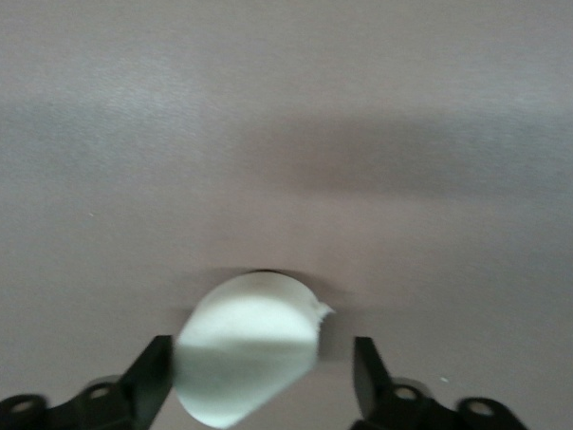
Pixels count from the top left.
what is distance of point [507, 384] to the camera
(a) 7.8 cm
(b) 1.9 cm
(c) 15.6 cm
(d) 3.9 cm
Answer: (c)
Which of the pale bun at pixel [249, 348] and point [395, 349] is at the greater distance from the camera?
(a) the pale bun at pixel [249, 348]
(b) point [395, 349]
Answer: (b)
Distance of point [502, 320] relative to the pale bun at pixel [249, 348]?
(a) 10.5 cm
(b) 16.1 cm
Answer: (a)
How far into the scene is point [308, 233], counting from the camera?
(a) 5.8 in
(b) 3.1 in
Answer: (a)
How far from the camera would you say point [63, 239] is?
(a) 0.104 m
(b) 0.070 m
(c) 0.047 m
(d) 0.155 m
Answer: (d)
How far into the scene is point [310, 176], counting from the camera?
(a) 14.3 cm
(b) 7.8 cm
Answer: (a)
